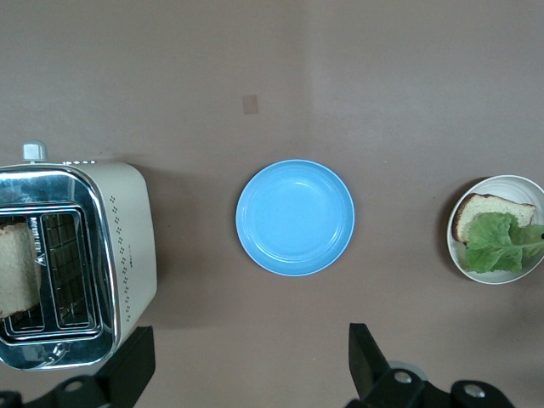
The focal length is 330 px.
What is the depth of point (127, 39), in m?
0.511
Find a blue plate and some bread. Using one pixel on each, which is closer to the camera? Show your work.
Blue plate: at (295, 212), depth ≈ 56.5 cm
Bread: at (19, 272), depth ≈ 37.3 cm
Compare the depths: 37.3 < 56.5
Closer: bread
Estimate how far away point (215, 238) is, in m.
0.570
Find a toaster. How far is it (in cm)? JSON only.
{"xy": [86, 212], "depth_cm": 37.3}
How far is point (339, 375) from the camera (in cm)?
62.6
